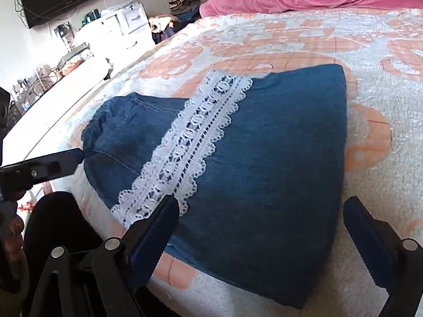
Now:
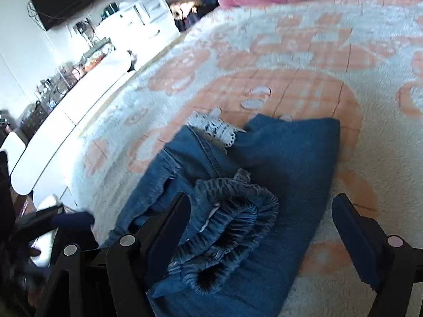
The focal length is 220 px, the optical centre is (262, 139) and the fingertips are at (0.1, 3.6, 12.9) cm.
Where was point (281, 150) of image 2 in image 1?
[297, 86]
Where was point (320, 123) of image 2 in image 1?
[328, 66]
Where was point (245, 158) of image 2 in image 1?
[262, 96]
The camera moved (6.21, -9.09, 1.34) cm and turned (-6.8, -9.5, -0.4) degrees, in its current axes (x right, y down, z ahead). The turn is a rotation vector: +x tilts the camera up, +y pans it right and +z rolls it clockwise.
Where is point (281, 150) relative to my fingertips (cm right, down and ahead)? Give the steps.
In image 1: (297, 86)
Lens distortion: small
Corrected for the turn = (297, 86) rotated by (6.8, 9.5, 0.4) degrees = (338, 55)
Shift in y = 55 - 150 = -95 px
Pixels from centre = 55 - 139 = -84 px
Depth = (focal length * move down - pixels from centre * move ahead) / shift = (220 * (-9.09) - (-84) * 1.34) / (-95) = (-1999.8 - (-112.56)) / (-95) = -1887.24 / (-95) = 19.9 cm
Right of the camera = (x - centre x) * depth / focal length = (281 - 262) * 19.9 / 220 = 1.7 cm
Down from the camera = (y - centre y) * depth / focal length = (150 - 139) * 19.9 / 220 = 1.0 cm
Offset = (right, down, depth) - fingertips = (1.7, 1.0, 19.9) - (0.1, 3.6, 12.9) = (1.6, -2.6, 7.0) cm
Between the fingers? no
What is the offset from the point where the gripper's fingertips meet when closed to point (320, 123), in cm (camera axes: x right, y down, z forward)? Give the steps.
In image 1: (328, 66)
Lens distortion: small
Corrected for the turn = (328, 66) rotated by (6.8, 9.5, 0.4) degrees = (376, 30)
Shift in y = 30 - 123 = -93 px
Pixels from centre = 30 - 139 = -109 px
Depth = (focal length * move down - pixels from centre * move ahead) / shift = (220 * (-9.09) - (-109) * 1.34) / (-93) = (-1999.8 - (-146.06)) / (-93) = -1853.74 / (-93) = 19.9 cm
Right of the camera ≈ 5.4 cm
Down from the camera ≈ -1.6 cm
Offset = (right, down, depth) - fingertips = (5.4, -1.6, 19.9) - (0.1, 3.6, 12.9) = (5.3, -5.2, 7.0) cm
Between the fingers? no
